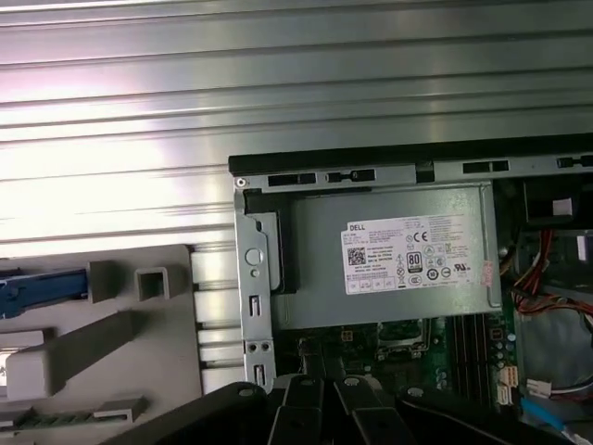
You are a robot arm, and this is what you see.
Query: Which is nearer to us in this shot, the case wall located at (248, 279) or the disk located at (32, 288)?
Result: case wall
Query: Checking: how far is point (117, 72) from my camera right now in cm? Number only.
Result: 37.5
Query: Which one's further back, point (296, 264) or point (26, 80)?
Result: point (26, 80)
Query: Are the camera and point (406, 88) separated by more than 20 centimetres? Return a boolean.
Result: true
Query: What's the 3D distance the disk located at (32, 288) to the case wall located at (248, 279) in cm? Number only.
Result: 17.5
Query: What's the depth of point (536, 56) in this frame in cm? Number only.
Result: 38.3
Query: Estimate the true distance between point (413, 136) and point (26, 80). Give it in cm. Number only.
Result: 40.4
